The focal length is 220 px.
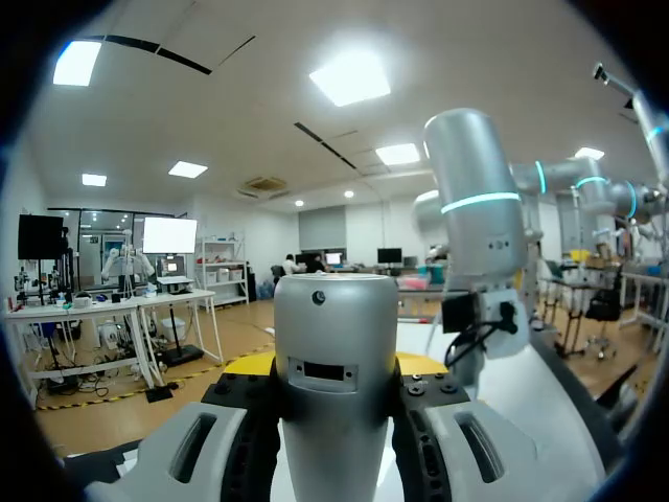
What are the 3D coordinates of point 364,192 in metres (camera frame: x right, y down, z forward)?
(0.560, -1.513, 4.909)

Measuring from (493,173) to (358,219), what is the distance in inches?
210.68

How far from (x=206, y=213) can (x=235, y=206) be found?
80.9 centimetres

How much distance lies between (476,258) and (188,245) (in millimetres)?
2427

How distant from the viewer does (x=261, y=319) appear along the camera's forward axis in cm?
355.2

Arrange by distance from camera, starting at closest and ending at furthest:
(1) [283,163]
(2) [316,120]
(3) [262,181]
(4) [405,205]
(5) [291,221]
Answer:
1. (2) [316,120]
2. (1) [283,163]
3. (3) [262,181]
4. (4) [405,205]
5. (5) [291,221]

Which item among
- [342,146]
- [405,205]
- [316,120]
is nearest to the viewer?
[316,120]

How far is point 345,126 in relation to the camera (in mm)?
2416

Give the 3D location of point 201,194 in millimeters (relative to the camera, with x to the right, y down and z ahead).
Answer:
(-3148, -1476, 4171)

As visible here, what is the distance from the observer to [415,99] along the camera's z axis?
182.5 centimetres

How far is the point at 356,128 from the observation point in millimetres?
2472

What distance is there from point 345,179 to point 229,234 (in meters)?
2.950

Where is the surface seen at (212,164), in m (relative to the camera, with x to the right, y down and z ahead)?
(-2.093, -1.553, 2.979)

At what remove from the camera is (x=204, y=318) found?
3.307 metres

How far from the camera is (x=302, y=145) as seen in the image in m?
2.856

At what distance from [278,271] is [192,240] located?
3.738 metres

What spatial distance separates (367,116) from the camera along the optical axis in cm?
220.8

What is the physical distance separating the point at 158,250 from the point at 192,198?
321.4cm

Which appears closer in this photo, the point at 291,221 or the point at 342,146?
the point at 342,146

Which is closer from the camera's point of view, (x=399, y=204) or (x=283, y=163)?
(x=283, y=163)

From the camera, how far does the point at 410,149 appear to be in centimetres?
297.6

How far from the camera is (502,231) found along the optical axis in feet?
0.574
